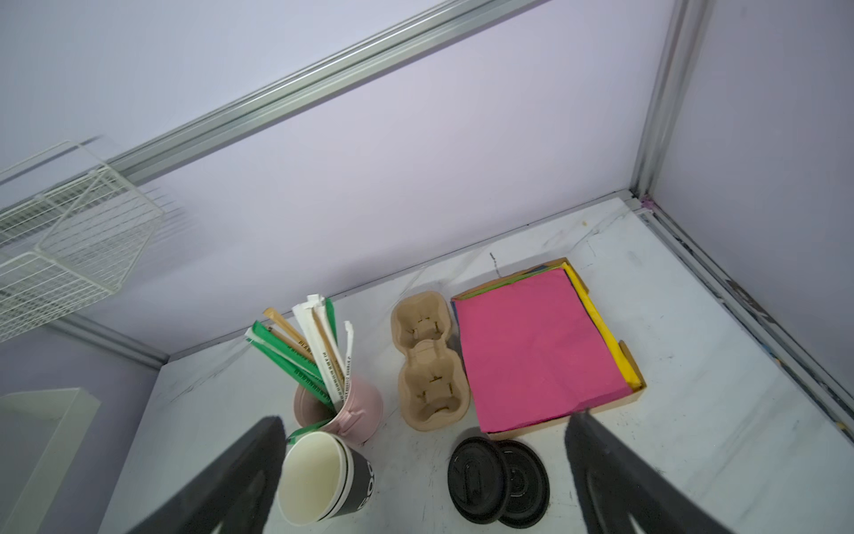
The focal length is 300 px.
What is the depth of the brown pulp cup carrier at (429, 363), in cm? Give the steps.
True size ≈ 21.1 cm
Opposite edges: (420, 293), (439, 428)
Size in the image = √((439 - 420)² + (428 - 293)²) = 136 px
Depth = focal length × true size / size in the image = 300 × 21.1 / 136 = 46.5 cm
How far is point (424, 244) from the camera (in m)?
0.648
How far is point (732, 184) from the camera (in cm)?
43.8
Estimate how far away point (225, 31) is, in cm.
34.8
